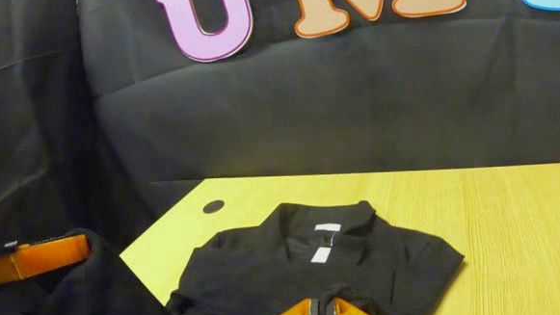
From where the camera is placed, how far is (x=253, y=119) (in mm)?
778

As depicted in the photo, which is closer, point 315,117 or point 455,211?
point 455,211

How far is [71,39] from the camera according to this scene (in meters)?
0.913

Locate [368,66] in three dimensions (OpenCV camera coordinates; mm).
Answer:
(174, -213, 605)

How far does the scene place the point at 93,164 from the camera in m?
1.019

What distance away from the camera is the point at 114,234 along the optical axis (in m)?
1.050

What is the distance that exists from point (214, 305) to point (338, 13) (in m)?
0.624

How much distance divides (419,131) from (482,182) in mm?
179

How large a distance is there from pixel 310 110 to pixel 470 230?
442mm

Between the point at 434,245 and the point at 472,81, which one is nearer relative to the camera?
the point at 434,245

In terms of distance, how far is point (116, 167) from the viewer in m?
1.100

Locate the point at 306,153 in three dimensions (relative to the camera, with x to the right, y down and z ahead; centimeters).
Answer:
(6.2, -1.2, 75.2)

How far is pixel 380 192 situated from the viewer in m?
0.576

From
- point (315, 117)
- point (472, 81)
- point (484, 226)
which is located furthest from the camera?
point (315, 117)

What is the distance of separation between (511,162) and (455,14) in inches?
14.12

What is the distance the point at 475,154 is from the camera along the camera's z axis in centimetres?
57.1

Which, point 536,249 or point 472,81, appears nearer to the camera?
point 536,249

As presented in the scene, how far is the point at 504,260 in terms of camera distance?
316 millimetres

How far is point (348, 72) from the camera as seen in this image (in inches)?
24.79

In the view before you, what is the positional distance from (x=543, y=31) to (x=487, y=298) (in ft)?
1.817

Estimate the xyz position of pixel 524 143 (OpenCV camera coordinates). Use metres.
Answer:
(0.492, -0.052, 0.509)

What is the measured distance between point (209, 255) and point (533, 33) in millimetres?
758

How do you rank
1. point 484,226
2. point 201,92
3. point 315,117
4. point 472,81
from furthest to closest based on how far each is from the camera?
point 201,92
point 315,117
point 472,81
point 484,226
